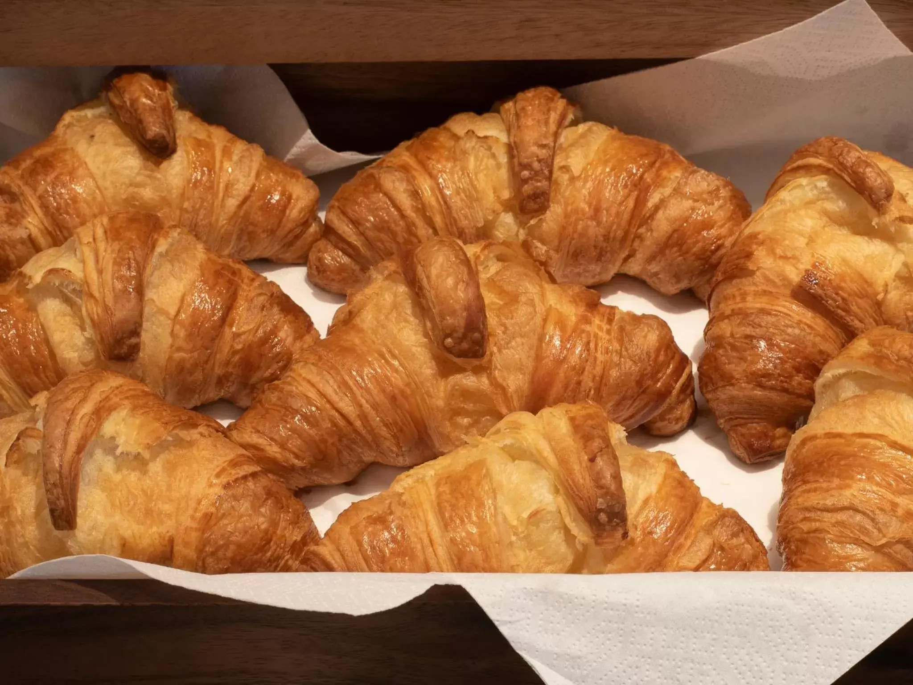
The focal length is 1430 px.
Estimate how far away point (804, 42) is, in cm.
53.4
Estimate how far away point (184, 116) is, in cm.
54.2
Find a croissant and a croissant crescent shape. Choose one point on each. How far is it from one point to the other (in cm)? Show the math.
Croissant: pixel (459, 365), depth ≈ 47.5 cm
Croissant crescent shape: pixel (540, 507), depth ≈ 43.0 cm
Difference in the image plane ≈ 4.8 cm
Depth difference = 47.5 − 43.0 = 4.5 cm
Straight-line distance = √(difference in the image plane² + depth difference²) = √(4.8² + 4.5²) = 6.6 cm
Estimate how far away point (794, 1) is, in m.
0.52
